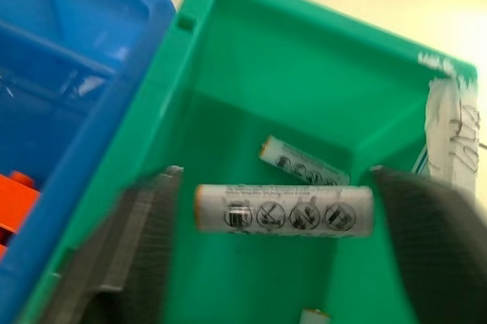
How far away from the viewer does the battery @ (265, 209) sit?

about 4.3 in

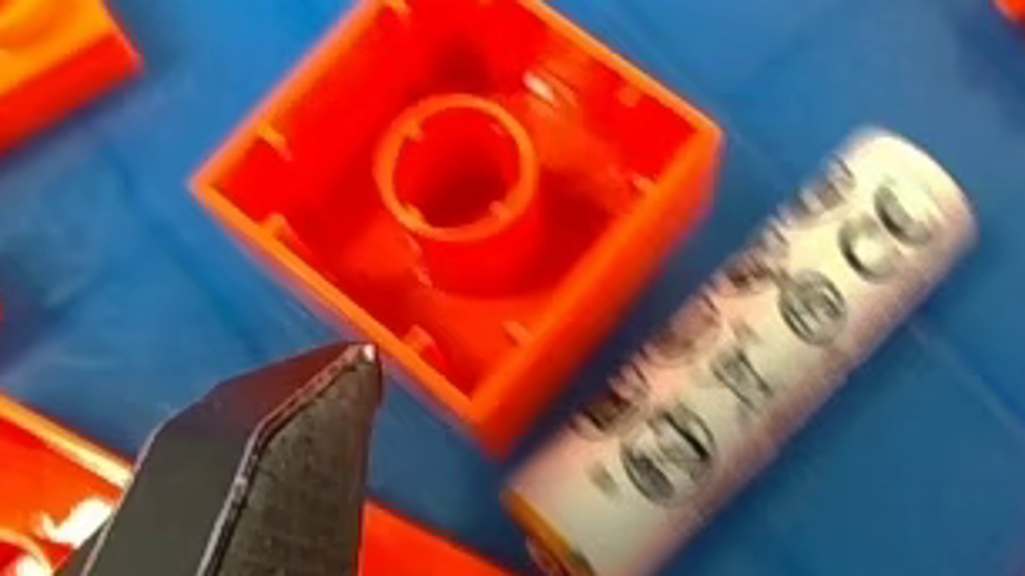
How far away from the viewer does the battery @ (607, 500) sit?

about 4.8 in

